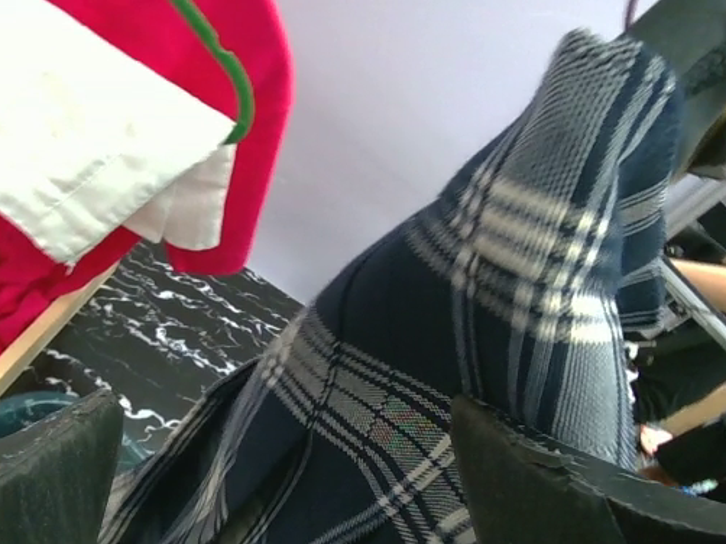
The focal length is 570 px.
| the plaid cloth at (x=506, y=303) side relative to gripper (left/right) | right |
